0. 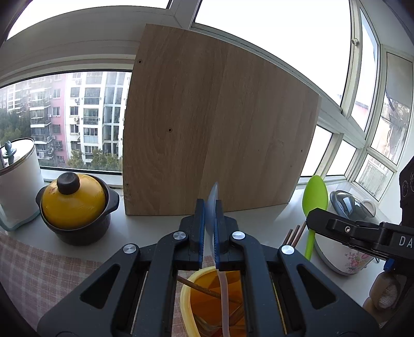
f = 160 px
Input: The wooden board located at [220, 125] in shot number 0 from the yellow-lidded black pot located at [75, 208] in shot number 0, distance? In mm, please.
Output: 322
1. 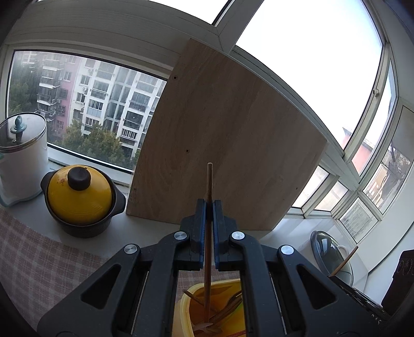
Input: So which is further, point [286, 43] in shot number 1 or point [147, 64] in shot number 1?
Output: point [286, 43] in shot number 1
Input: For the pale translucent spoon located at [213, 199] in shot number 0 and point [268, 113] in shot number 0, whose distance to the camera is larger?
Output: point [268, 113] in shot number 0
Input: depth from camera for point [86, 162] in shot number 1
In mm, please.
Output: 370
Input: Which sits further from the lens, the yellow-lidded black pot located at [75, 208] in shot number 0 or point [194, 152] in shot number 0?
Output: point [194, 152] in shot number 0
